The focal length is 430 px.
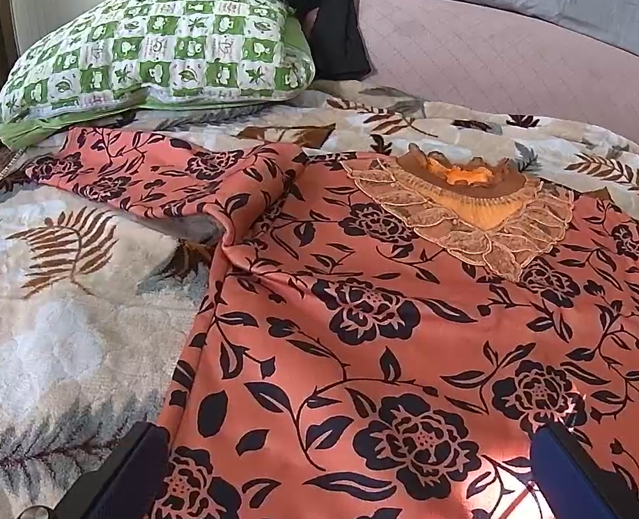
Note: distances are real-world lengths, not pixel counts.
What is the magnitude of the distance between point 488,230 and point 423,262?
98mm

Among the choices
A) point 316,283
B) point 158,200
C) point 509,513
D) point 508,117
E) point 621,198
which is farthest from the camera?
point 508,117

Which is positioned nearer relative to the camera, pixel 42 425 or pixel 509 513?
pixel 509 513

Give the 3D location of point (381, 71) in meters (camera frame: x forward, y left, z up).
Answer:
(0.653, -0.097, 0.312)

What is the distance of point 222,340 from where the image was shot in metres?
0.287

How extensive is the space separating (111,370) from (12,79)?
0.561 meters

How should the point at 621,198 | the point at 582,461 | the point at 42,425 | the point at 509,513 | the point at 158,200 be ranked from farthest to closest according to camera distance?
the point at 621,198 → the point at 158,200 → the point at 42,425 → the point at 509,513 → the point at 582,461

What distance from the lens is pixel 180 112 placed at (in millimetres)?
602

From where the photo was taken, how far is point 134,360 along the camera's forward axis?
279 millimetres

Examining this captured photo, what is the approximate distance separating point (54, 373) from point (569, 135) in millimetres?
767

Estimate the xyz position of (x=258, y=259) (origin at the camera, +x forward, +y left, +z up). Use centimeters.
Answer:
(33.8, 4.8, 0.0)

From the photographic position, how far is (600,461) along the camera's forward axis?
0.699 ft

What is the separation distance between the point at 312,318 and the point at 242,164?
196 millimetres

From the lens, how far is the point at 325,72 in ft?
2.140

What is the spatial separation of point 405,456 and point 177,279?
0.764ft

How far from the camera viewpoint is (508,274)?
1.186 ft

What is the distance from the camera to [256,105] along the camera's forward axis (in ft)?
2.088

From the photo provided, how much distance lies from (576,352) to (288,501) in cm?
24.9

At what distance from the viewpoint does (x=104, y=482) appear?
0.247ft

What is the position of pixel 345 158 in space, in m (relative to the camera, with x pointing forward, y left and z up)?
(0.498, -0.030, 0.120)

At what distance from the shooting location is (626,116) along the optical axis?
60.8 centimetres

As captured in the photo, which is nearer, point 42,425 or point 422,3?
point 42,425
